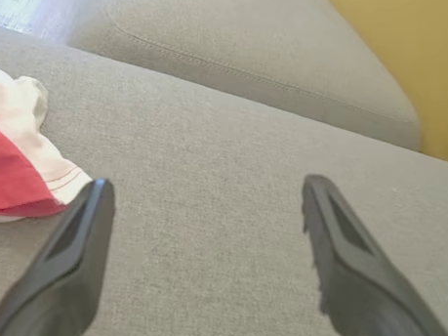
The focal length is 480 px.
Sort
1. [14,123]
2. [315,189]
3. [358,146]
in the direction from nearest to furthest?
[315,189] < [14,123] < [358,146]

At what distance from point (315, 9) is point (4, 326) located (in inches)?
38.89

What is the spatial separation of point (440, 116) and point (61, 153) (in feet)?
2.306

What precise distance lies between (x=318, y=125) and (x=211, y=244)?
0.864 feet

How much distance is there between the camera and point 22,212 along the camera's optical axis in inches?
9.57

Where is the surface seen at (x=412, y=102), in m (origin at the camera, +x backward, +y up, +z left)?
(-0.876, 0.121, -0.343)

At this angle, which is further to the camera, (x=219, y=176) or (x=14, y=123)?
(x=219, y=176)

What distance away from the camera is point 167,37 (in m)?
0.629

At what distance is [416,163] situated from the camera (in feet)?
1.697

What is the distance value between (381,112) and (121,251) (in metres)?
0.578

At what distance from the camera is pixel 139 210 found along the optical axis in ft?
0.955

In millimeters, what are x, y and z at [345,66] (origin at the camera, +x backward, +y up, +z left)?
(-766, 164, -194)

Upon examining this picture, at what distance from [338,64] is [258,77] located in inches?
6.61

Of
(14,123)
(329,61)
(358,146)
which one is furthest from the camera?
(329,61)

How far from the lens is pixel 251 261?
29.4 centimetres

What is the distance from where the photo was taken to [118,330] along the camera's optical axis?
229mm

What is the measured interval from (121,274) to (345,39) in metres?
0.764

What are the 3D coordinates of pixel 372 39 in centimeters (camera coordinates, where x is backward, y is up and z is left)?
(-104.4, 28.2, -32.4)

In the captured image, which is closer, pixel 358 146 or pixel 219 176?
pixel 219 176

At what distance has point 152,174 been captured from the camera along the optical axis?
323mm

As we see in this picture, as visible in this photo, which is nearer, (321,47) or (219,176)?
(219,176)

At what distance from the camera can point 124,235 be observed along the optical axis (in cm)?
27.2

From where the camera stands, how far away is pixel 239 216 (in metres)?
0.321
